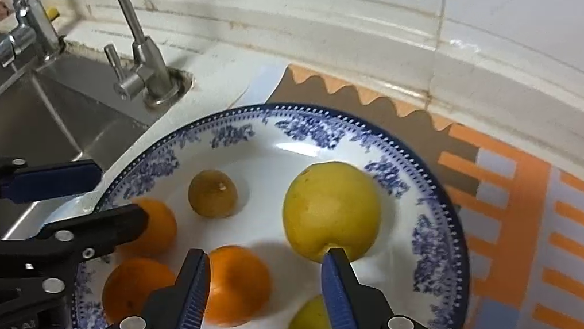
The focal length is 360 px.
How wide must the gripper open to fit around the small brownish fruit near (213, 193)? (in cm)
2.9 cm

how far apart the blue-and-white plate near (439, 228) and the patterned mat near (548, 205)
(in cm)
8.8 cm

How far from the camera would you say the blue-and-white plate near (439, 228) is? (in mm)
169 mm

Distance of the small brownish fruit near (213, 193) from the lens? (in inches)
7.7 in

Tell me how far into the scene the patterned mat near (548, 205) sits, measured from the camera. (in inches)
6.7 in

